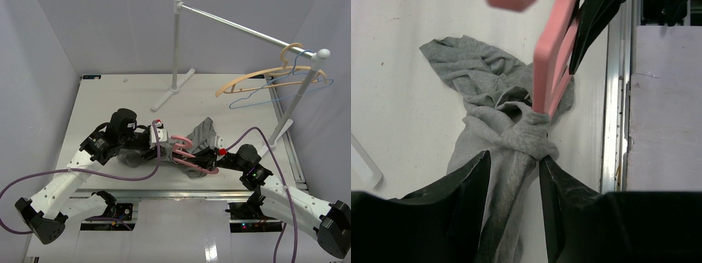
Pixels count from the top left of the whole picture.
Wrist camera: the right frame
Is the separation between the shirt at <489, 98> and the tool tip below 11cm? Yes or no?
no
